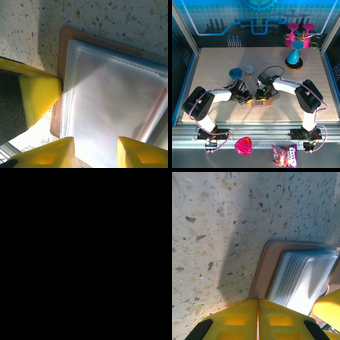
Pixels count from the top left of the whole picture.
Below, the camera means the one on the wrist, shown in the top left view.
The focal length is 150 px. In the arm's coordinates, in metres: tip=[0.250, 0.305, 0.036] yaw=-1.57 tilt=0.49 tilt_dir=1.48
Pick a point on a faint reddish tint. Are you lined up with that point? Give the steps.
Faint reddish tint: pixel (157, 107)
Spot straight below the gripper: (102, 134)
Gap right in the picture ≈ 0.031 m
Gap up in the picture ≈ 0.031 m
Picture right, in the arm's axes = (cos(yaw), sin(yaw)) = (cos(-1.57), sin(-1.57)) = (0.001, -1.000)
Picture up, in the arm's axes = (-sin(yaw), cos(yaw)) = (1.000, 0.001)
Move = gap right × picture right + gap up × picture up = 0.031 × (0.001, -1.000) + 0.031 × (1.000, 0.001) = (0.031, -0.031) m
Target = tip + move = (0.250, 0.305) + (0.031, -0.031) = (0.281, 0.274) m
Distance to move = √(0.031² + (-0.031)²) = 0.044 m
Lined up (within 0.02 m)? 0.044 ≥ 0.02, so no
